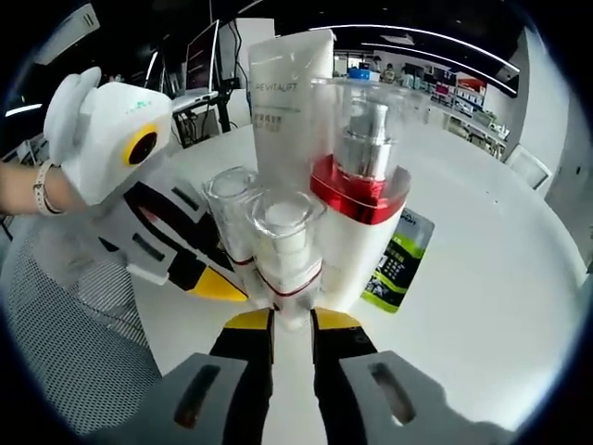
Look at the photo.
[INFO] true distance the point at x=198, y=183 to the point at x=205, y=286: 25.3 centimetres
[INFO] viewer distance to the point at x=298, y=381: 11.3 centimetres
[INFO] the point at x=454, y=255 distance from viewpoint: 18.4 centimetres
